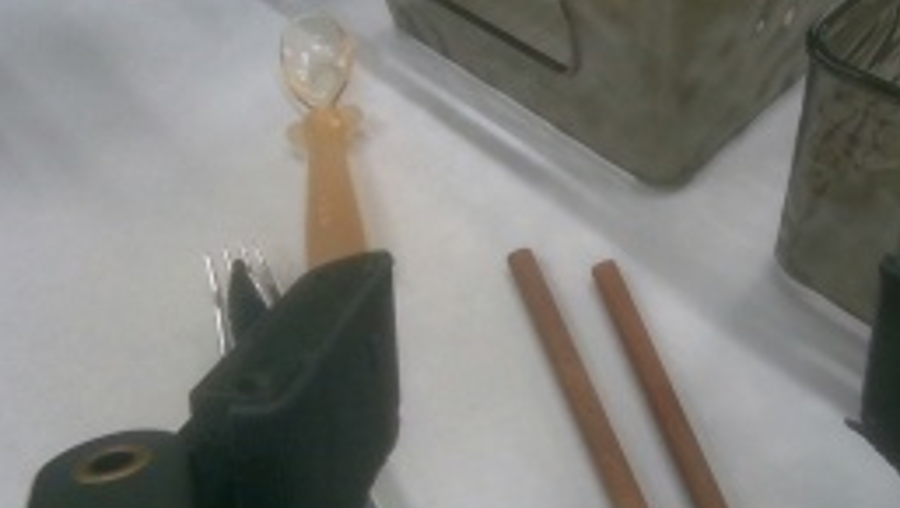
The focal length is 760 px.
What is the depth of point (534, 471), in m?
0.191
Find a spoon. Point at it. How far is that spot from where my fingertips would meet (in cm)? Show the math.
Where the fingertips would meet: pixel (623, 293), depth ≈ 11.2 cm
Spoon: pixel (313, 36), depth ≈ 29.8 cm
Ahead = object depth - fingertip depth = 29.8 - 11.2 = 18.6 cm
Right of the fingertips ≈ -10.7 cm
Down from the fingertips ≈ -9.0 cm
Distance = sqrt(ahead^2 + right^2 + down^2) = sqrt(18.6^2 + (-10.7)^2 + (-9.0)^2) = 23.3 cm
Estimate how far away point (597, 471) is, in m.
0.190
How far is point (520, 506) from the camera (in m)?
0.187
